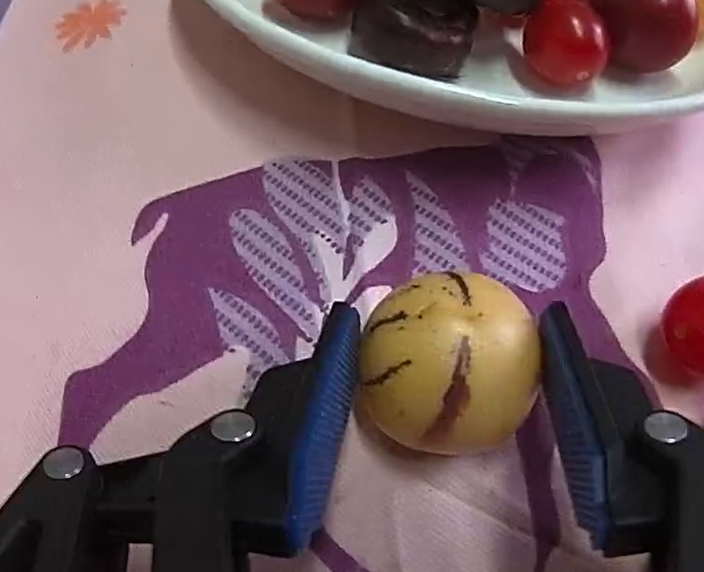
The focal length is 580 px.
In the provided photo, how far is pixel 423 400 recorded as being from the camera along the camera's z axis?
10.4cm

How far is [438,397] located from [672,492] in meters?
0.046

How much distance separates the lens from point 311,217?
16.0 cm

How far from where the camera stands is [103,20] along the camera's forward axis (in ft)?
0.660

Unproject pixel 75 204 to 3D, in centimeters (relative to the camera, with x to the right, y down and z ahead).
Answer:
(-8.5, -2.1, 16.0)

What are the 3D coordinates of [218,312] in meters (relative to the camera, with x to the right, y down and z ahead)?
(-0.034, 0.007, 0.146)

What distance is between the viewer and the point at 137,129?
174 mm

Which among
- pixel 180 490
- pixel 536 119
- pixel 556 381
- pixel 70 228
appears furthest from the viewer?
pixel 70 228

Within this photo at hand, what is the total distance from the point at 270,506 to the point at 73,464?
3.1 centimetres

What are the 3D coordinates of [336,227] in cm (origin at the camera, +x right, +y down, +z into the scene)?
(-0.4, -1.6, 15.9)

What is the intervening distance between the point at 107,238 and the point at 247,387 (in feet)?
0.198

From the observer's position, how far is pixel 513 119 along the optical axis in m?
0.138

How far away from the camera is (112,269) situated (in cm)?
15.0

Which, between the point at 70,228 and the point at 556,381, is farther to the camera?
the point at 70,228

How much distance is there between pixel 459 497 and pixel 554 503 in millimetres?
22

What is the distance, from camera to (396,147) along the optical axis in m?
0.172

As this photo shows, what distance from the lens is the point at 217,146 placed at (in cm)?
17.2

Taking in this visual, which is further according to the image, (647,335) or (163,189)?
(163,189)

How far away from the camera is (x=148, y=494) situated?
81mm

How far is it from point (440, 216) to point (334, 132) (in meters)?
0.044

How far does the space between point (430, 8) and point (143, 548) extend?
0.168 meters

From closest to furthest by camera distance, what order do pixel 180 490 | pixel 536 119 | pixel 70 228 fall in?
pixel 180 490 < pixel 536 119 < pixel 70 228

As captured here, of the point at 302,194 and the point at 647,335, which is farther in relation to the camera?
the point at 302,194
